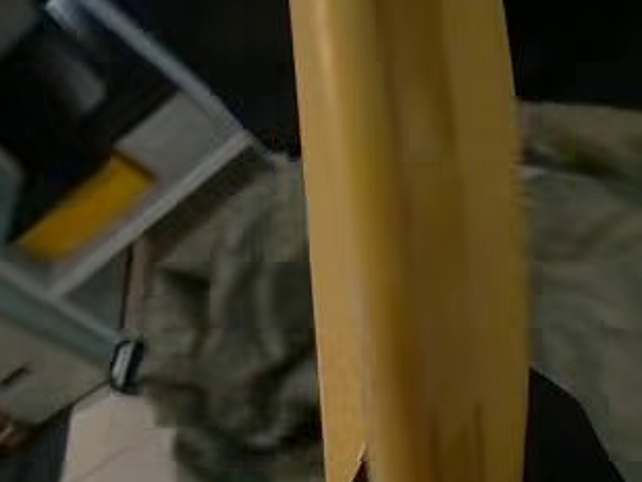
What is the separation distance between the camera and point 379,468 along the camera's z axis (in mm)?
58

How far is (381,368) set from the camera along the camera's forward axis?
5.8cm

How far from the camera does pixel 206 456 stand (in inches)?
20.13

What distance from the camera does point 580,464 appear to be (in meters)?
0.076
